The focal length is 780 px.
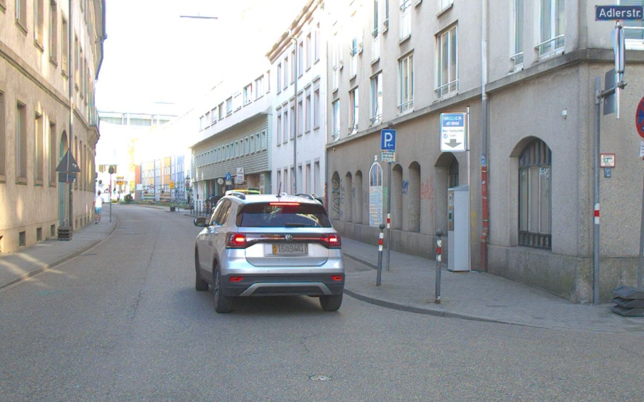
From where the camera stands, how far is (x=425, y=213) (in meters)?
19.7

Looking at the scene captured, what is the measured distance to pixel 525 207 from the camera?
14.4 m

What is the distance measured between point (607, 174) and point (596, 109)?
966 mm

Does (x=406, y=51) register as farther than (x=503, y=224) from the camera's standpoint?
Yes

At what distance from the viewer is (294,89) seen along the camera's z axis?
4151 cm

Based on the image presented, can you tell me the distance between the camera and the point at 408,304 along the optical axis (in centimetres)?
1121

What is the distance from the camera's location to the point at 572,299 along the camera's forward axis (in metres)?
11.7

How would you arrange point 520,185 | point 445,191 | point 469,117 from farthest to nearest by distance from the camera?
1. point 445,191
2. point 469,117
3. point 520,185

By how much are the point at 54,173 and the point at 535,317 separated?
73.6 feet

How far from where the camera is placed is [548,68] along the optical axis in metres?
12.7

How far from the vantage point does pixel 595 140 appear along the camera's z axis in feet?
38.5

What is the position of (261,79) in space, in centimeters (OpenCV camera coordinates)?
(-412, -780, 5243)

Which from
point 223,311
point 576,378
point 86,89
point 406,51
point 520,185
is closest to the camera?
point 576,378

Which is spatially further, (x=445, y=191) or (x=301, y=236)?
(x=445, y=191)

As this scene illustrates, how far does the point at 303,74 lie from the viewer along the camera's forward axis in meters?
38.9

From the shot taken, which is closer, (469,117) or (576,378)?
(576,378)

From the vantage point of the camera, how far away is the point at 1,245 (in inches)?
787

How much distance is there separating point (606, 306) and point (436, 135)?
8429mm

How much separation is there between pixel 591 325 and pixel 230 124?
178 ft

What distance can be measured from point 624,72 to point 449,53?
6491 millimetres

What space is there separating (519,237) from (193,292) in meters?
6.16

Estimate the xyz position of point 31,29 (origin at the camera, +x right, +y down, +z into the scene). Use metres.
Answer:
(-8.88, -5.02, 23.80)

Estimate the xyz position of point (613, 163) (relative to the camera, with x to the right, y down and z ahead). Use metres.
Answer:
(4.44, -0.55, 11.80)
